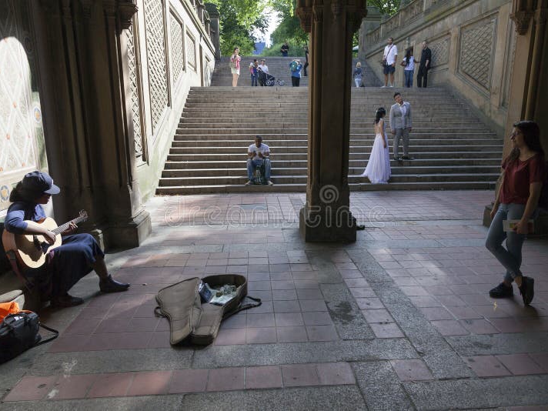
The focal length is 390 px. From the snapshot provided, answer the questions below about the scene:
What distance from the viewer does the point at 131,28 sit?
715 cm

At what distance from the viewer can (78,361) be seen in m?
2.93

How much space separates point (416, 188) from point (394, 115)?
2055 mm

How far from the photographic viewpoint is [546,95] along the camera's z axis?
18.7 ft

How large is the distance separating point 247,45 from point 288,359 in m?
38.2

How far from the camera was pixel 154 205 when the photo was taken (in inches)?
328

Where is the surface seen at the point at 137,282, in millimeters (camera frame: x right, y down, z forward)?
(-1530, 858, 4357)

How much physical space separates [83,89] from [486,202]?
8005 mm

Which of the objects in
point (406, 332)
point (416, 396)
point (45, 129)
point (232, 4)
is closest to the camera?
point (416, 396)

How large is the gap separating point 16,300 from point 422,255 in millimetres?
4534

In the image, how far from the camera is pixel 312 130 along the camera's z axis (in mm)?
5585

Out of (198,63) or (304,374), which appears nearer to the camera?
(304,374)

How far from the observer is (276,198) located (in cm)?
891

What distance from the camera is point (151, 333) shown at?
329 centimetres

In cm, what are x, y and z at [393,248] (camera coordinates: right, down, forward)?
(168, 61, 537)

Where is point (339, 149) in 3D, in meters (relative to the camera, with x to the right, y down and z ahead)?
(0.95, -0.81, 5.57)

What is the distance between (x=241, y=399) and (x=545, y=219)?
551 centimetres

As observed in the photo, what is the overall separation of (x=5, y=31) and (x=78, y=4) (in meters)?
1.30

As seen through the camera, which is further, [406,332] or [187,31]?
[187,31]

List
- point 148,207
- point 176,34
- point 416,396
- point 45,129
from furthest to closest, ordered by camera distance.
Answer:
point 176,34 > point 148,207 > point 45,129 > point 416,396

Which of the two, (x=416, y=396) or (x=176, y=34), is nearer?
(x=416, y=396)

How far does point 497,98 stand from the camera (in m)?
12.5

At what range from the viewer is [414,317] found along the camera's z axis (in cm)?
350
